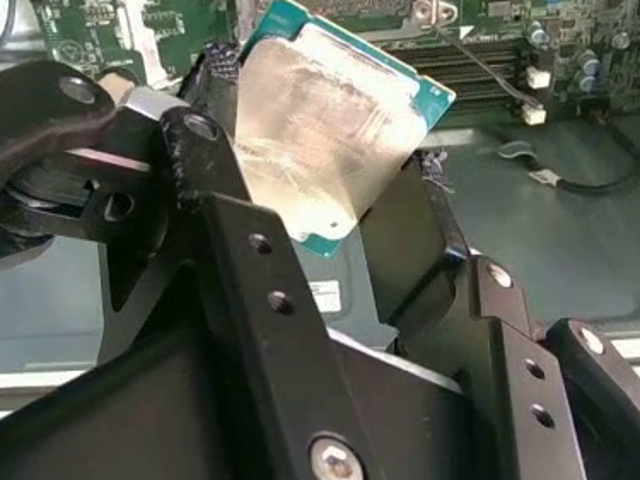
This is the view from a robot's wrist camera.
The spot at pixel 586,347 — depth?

roughly 4.5 inches

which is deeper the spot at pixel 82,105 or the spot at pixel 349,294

the spot at pixel 349,294

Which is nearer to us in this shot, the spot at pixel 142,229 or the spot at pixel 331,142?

the spot at pixel 142,229

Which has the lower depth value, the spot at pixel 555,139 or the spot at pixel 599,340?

the spot at pixel 599,340

